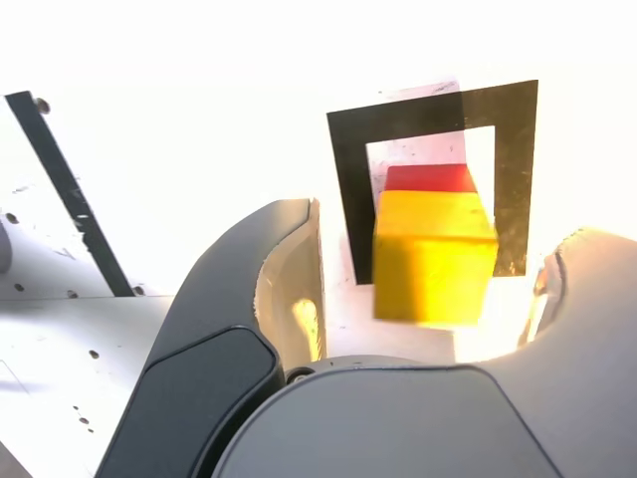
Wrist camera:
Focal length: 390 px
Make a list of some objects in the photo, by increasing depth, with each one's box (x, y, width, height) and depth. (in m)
- yellow cube: [373, 190, 125, 139]; 0.133 m
- red cube: [384, 163, 92, 29]; 0.179 m

